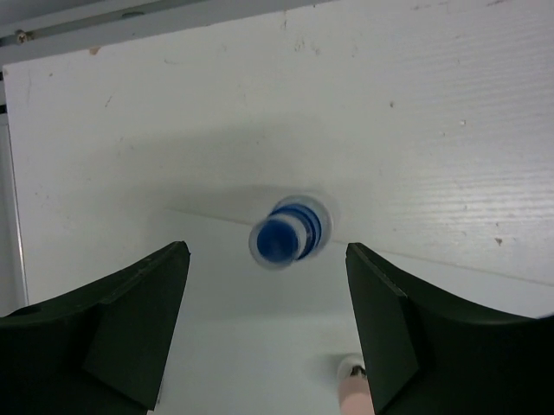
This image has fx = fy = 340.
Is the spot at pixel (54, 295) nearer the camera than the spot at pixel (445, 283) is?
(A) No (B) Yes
A
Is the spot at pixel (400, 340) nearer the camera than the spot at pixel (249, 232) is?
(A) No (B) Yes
B
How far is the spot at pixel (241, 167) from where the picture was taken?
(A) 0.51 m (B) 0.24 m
B
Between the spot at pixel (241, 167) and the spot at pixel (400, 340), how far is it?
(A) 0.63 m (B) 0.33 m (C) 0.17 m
C
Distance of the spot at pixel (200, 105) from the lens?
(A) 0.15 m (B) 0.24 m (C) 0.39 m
B
